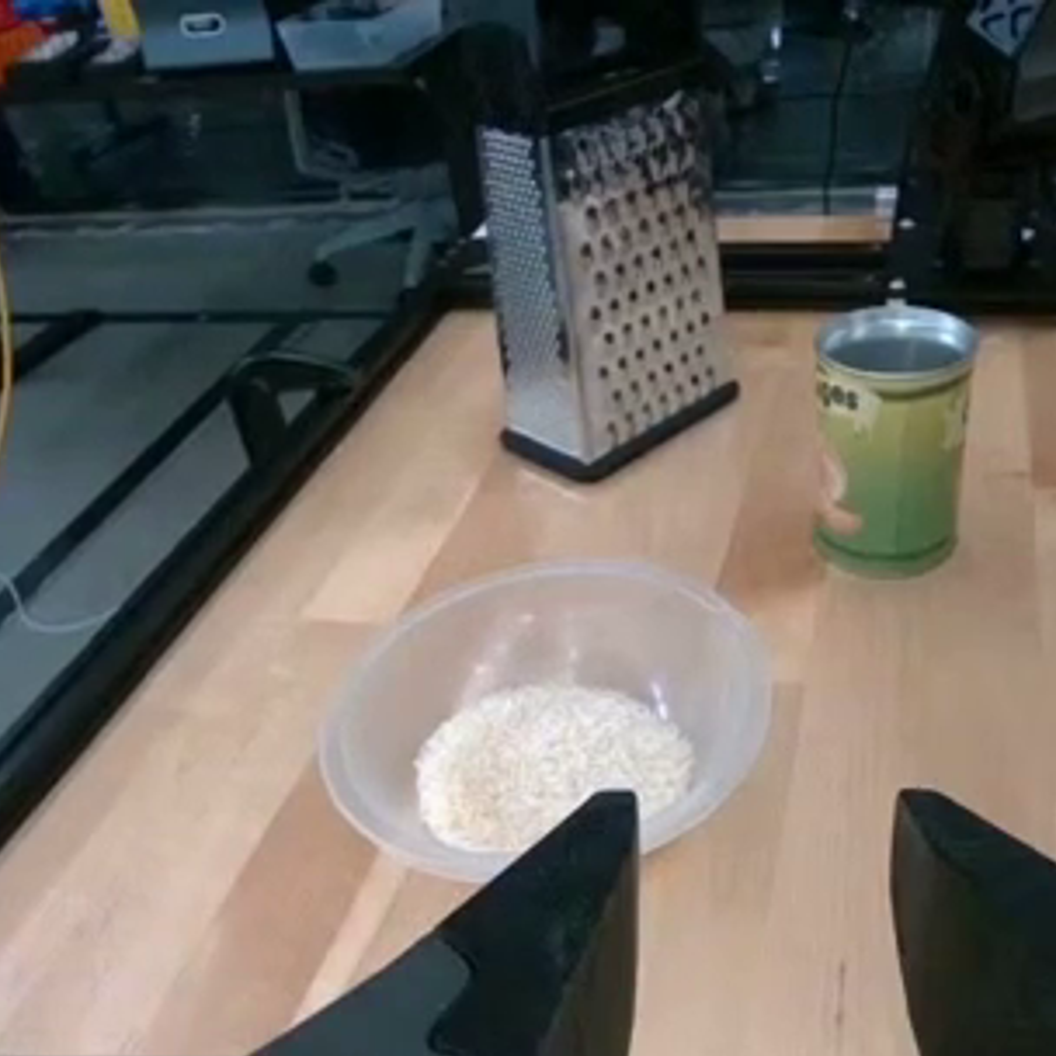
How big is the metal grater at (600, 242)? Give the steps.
Physical size ~ 16.8 cm
Edge pixels: (586, 121), (625, 459)
Size in the image = sqrt((625 - 586)**2 + (459 - 121)**2) = 340 px
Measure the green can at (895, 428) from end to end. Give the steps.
Physical size ~ 11.7 cm
Edge pixels: (893, 575), (898, 308)
Size in the image = sqrt((898 - 893)**2 + (575 - 308)**2) = 267 px
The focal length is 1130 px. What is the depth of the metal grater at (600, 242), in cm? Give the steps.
Distance = focal length * physical size / size in the image = 1130 * 16.8 / 340 = 55.8 cm
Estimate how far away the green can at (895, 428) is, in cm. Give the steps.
Distance = focal length * physical size / size in the image = 1130 * 11.7 / 267 = 49.5 cm
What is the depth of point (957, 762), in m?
0.41
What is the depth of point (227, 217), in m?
3.60
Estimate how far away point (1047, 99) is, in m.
0.61
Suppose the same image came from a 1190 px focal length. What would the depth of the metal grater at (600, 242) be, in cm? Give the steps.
Distance = focal length * physical size / size in the image = 1190 * 16.8 / 340 = 58.8 cm
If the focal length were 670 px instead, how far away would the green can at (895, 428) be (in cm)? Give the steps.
Distance = focal length * physical size / size in the image = 670 * 11.7 / 267 = 29.4 cm
